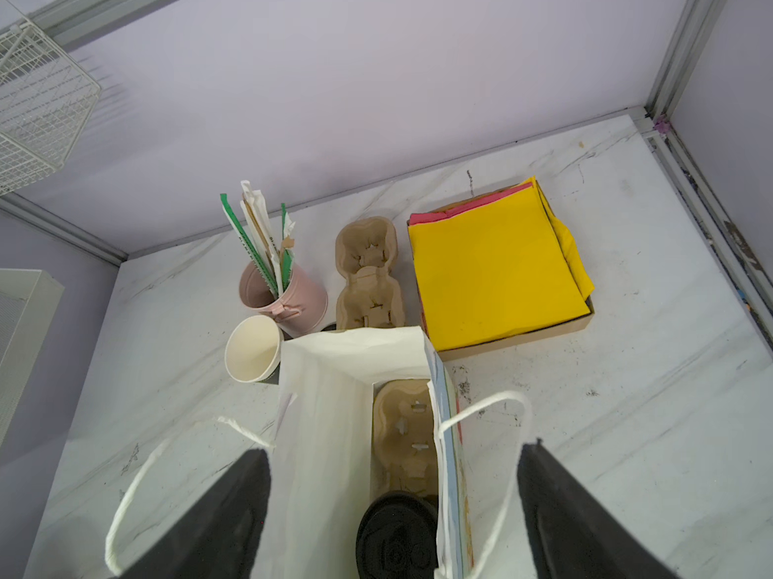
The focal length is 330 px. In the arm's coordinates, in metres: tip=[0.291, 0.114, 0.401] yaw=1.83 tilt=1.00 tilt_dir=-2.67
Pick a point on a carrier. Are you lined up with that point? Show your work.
Carrier: pixel (403, 427)
Where the gripper would land if lowered straight down: (486, 463)
Gap right in the picture ~ -0.101 m
Gap up in the picture ~ 0.040 m
Picture right, in the arm's axes = (cos(yaw), sin(yaw)) = (cos(1.83), sin(1.83)) = (-0.256, 0.967)
Picture up, in the arm's axes = (-sin(yaw), cos(yaw)) = (-0.967, -0.256)
Move = gap right * picture right + gap up * picture up = -0.101 * (-0.256, 0.967) + 0.040 * (-0.967, -0.256) = (-0.013, -0.108) m
Target = tip + move = (0.291, 0.114) + (-0.013, -0.108) = (0.278, 0.006) m
Distance to move = sqrt((-0.013)**2 + (-0.108)**2) = 0.109 m
Lined up (within 0.02 m)? 0.109 >= 0.02, so no
